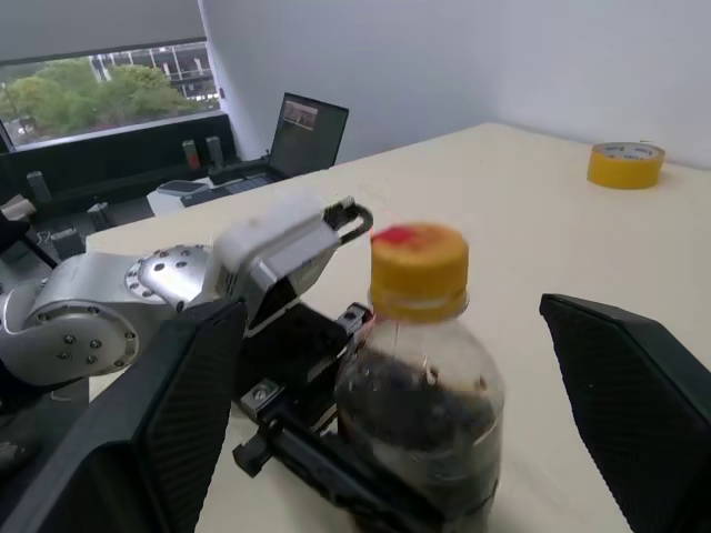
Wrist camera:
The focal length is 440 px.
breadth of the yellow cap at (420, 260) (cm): 2.7
